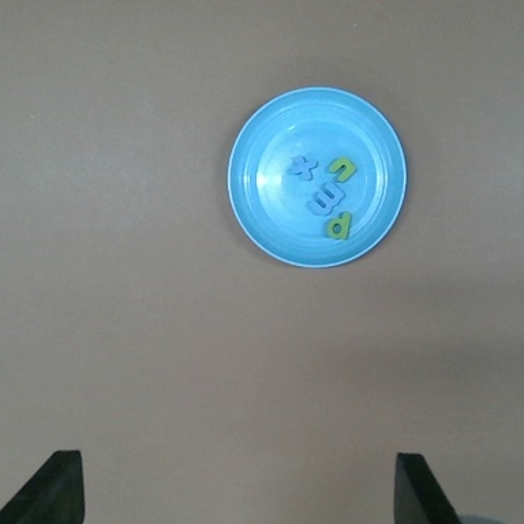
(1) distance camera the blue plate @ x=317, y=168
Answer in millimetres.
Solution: About 609 mm from the camera.
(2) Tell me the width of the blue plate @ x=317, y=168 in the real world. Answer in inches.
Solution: It's about 7.9 in across.
